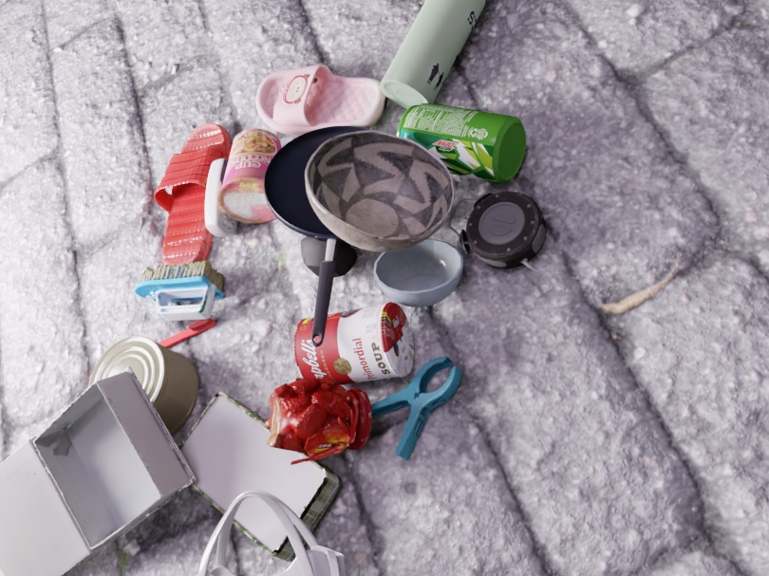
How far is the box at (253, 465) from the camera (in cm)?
103.3
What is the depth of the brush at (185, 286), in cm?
121.3
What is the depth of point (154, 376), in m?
1.115
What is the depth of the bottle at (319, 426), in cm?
97.5
